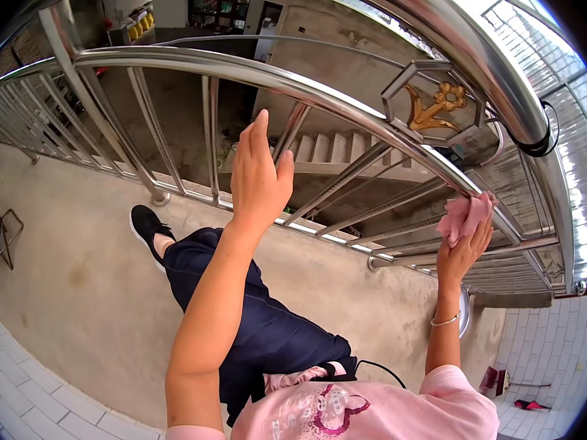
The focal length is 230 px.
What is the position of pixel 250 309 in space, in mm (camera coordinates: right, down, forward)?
(-61, 127, 301)

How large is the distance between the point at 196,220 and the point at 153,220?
26.2 centimetres

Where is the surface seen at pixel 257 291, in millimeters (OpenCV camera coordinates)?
(-66, 131, 401)

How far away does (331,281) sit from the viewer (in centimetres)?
96.7

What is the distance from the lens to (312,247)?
3.191 ft

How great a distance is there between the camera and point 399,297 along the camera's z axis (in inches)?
42.08

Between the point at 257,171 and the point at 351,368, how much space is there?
1.525ft

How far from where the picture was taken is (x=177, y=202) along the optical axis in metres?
0.866

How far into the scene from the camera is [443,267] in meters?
0.339

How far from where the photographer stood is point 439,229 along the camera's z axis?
1.162ft

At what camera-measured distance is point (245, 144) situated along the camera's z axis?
10.56 inches

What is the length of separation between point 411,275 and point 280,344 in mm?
1047

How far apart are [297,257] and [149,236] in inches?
23.29

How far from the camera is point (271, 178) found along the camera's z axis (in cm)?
26.2

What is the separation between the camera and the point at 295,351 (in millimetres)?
345

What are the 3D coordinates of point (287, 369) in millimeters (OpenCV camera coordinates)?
(-9, 282, 359)
